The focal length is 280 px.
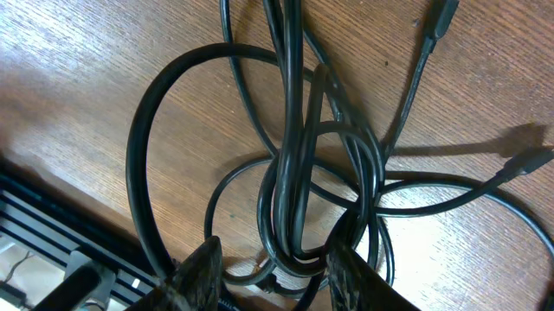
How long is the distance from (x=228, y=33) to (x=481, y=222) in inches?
8.54

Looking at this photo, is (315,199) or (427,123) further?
(315,199)

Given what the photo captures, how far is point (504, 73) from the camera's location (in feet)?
0.529

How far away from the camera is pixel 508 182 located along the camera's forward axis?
0.183m

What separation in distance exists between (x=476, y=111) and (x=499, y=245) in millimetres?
105

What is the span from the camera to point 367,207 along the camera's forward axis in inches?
7.13

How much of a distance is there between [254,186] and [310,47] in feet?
0.358

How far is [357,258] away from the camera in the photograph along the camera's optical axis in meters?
0.077

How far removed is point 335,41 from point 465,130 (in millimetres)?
99

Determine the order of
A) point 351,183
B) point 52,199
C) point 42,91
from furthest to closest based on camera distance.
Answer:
point 52,199, point 42,91, point 351,183

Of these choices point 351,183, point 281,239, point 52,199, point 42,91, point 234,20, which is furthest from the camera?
point 52,199

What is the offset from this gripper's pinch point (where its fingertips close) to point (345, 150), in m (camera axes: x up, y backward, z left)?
(0.037, -0.098, -0.049)

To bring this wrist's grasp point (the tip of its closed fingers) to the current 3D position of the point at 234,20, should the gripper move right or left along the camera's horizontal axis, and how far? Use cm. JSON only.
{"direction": "left", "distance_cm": 2.6}

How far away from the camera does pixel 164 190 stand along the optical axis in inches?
9.49

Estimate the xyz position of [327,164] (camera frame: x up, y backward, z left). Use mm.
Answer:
(-7, -201, -38)

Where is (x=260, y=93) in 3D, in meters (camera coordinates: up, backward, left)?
(0.041, -0.193, 0.009)

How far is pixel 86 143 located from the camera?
0.239 metres

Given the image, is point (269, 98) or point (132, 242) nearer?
point (269, 98)

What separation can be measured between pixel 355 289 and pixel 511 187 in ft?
0.605

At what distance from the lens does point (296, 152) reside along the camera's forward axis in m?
0.107

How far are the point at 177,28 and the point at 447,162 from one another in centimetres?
20.2

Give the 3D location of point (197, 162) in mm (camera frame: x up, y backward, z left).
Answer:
(-7, -224, 61)

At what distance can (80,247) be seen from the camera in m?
0.259

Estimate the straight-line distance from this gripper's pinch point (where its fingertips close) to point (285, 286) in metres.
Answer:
0.180

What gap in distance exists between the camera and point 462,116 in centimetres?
17.4

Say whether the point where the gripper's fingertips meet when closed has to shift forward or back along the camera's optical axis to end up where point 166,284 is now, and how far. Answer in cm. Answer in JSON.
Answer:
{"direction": "back", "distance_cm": 3.1}
